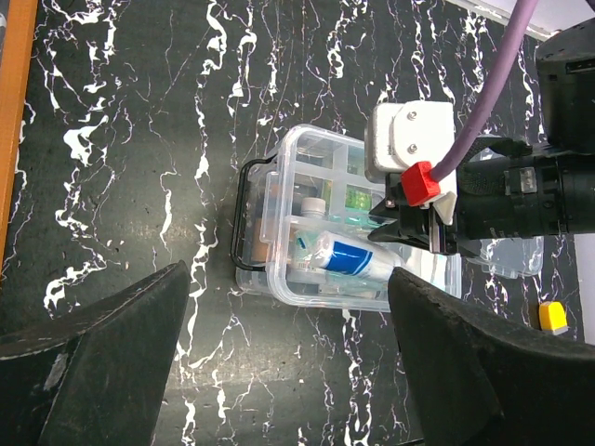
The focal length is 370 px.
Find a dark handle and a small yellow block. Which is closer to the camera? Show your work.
Dark handle: pixel (240, 202), depth ≈ 41.3 cm
Small yellow block: pixel (552, 316), depth ≈ 61.1 cm
Compare the depths: 41.3 < 61.1
Answer: dark handle
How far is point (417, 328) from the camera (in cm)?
11.2
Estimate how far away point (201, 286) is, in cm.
39.8
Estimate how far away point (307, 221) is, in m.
0.324
